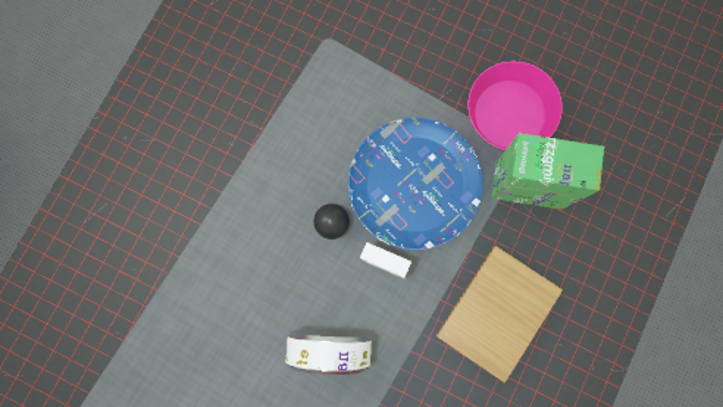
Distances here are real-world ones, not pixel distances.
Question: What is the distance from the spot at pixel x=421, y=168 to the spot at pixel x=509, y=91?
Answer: 13.7 cm

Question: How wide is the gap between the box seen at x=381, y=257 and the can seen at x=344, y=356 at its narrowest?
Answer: 6.8 cm

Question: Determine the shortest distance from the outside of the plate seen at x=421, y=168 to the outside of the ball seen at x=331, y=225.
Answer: 0.8 cm

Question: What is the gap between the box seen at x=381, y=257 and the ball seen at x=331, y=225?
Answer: 3.1 cm

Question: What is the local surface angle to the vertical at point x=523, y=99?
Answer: 90°

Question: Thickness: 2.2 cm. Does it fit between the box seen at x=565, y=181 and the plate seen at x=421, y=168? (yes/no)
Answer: No

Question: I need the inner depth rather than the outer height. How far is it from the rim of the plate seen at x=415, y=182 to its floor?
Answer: 0.9 cm

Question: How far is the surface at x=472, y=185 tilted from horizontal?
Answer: 22°

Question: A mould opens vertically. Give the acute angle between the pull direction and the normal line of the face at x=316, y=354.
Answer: 8°

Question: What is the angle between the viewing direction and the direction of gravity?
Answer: 11°

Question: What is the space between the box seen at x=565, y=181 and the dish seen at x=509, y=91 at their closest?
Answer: 0.6 cm

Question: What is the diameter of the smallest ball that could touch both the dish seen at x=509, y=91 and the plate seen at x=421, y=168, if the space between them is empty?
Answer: 1.7 cm

